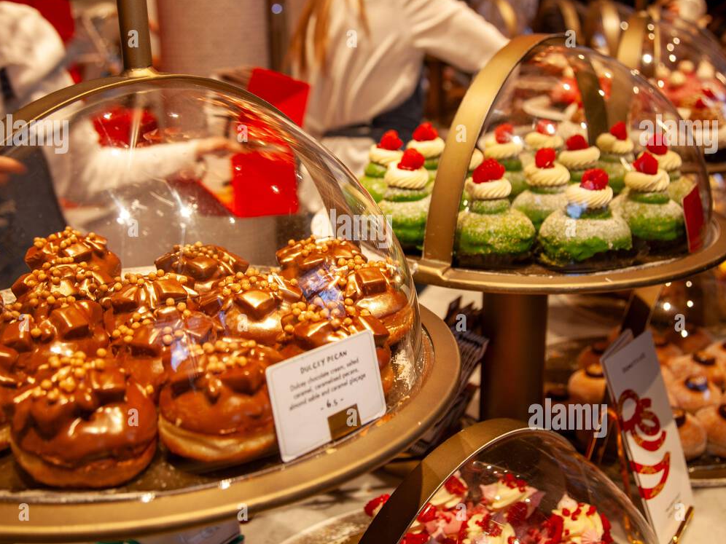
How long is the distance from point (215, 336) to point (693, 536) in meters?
1.28

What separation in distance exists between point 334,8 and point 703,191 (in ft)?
5.55

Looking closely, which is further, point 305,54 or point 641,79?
point 305,54

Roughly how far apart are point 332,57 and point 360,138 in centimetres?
34

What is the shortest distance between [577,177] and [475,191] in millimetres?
347

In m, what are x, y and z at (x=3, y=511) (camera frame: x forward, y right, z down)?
(0.91, -0.41, 0.28)

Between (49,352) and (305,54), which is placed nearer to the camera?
(49,352)

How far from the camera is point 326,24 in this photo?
3104mm

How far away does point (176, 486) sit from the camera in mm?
992

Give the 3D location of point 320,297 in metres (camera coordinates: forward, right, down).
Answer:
(1.25, -0.07, 0.04)

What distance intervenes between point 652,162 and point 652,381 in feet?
1.70

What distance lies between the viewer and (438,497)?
1369mm

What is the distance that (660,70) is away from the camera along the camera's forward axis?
3006 millimetres

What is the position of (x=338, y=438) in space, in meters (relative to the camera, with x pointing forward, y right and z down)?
(1.06, -0.03, 0.22)

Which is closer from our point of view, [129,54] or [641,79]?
[129,54]

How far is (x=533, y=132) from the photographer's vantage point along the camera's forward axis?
2.12 meters

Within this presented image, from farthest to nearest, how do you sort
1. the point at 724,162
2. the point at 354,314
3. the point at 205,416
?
the point at 724,162 > the point at 354,314 > the point at 205,416

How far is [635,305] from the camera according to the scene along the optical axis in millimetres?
2059

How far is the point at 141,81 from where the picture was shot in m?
1.21

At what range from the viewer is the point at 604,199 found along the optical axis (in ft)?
5.74

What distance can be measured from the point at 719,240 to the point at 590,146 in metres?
0.39

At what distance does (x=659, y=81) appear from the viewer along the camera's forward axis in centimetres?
297

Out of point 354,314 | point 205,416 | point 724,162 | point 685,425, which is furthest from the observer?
point 724,162
